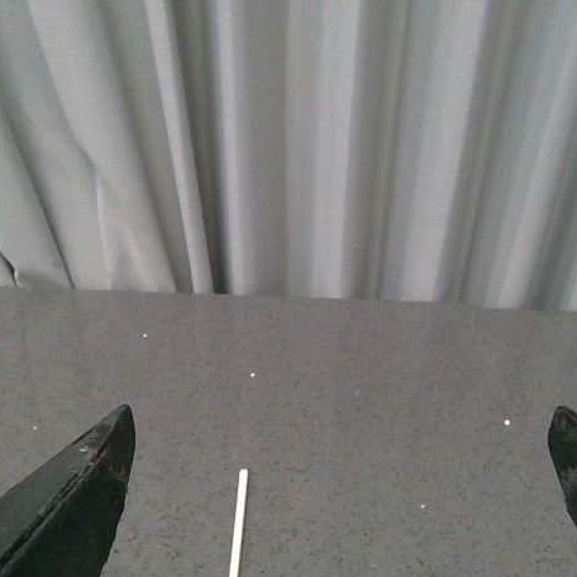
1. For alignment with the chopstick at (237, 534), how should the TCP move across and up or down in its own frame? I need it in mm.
50 mm to the left / 281 mm down
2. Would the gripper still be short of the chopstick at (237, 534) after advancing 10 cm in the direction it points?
yes
